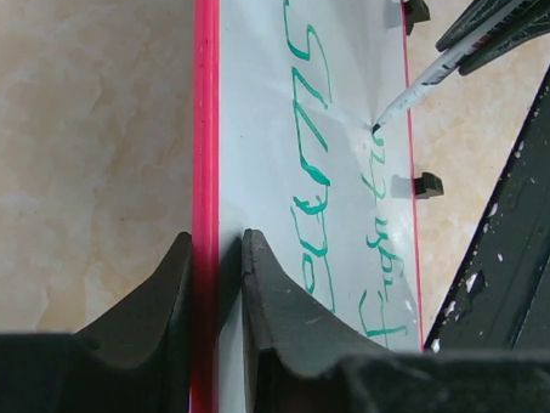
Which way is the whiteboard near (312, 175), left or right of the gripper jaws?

right

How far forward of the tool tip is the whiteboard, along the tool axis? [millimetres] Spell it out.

fifty-one millimetres

